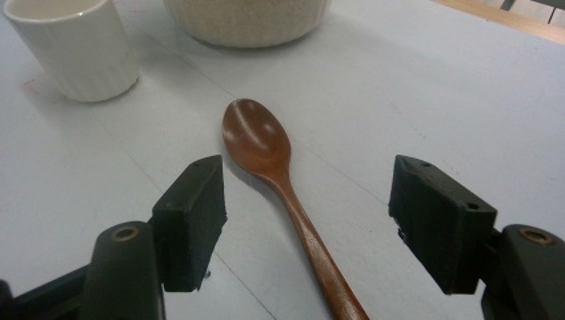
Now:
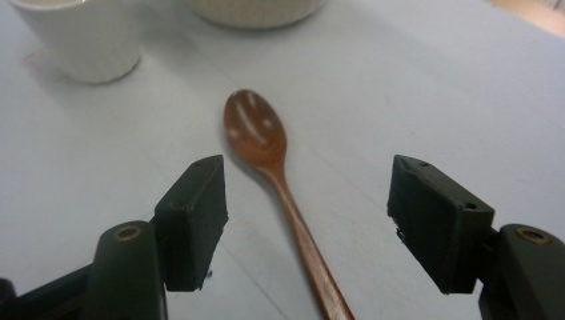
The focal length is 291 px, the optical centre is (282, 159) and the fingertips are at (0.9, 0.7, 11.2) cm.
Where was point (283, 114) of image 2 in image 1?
[285, 123]
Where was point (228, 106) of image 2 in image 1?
[227, 114]
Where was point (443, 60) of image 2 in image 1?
[446, 68]
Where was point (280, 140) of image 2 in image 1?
[283, 147]
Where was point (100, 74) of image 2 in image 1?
[97, 91]
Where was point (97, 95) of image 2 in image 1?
[94, 113]
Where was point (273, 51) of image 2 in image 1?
[273, 68]
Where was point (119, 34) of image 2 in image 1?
[117, 51]
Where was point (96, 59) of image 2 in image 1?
[93, 76]
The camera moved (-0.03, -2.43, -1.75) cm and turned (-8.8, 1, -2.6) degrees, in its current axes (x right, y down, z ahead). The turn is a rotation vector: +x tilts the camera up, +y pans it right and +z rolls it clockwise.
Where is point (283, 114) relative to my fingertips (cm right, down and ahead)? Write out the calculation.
Match in image 1: (285, 123)
Lens distortion: small
Without the rotation = (285, 123) rotated by (8.8, -1, 2.6) degrees = (283, 76)
Shift in y = 76 - 114 = -38 px
Pixels from centre = 76 - 159 = -83 px
Depth = (focal length * move down - pixels from centre * move ahead) / shift = (291 * (-2.43) - (-83) * (-1.75)) / (-38) = (-707.13 - 145.25) / (-38) = -852.38 / (-38) = 22.4 cm
Right of the camera = (x - centre x) * depth / focal length = (283 - 282) * 22.4 / 291 = 0.1 cm
Down from the camera = (y - centre y) * depth / focal length = (114 - 159) * 22.4 / 291 = -3.5 cm
From the fingertips = (right, down, depth) - fingertips = (0.1, -3.5, 22.4) - (0.9, 0.7, 11.2) = (-0.8, -4.2, 11.2) cm
If I closed now, would that point be between the fingertips? no
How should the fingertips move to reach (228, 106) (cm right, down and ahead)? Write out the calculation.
Match in image 1: (227, 114)
Lens distortion: small
Without the rotation = (227, 114) rotated by (8.8, -1, 2.6) degrees = (223, 64)
Shift in y = 64 - 106 = -42 px
Pixels from centre = 64 - 159 = -95 px
Depth = (focal length * move down - pixels from centre * move ahead) / shift = (291 * (-2.43) - (-95) * (-1.75)) / (-42) = (-707.13 - 166.25) / (-42) = -873.38 / (-42) = 20.8 cm
Right of the camera = (x - centre x) * depth / focal length = (228 - 282) * 20.8 / 291 = -3.9 cm
Down from the camera = (y - centre y) * depth / focal length = (106 - 159) * 20.8 / 291 = -3.8 cm
From the fingertips = (right, down, depth) - fingertips = (-3.9, -3.8, 20.8) - (0.9, 0.7, 11.2) = (-4.8, -4.5, 9.6) cm
If I closed now, would that point be between the fingertips? no
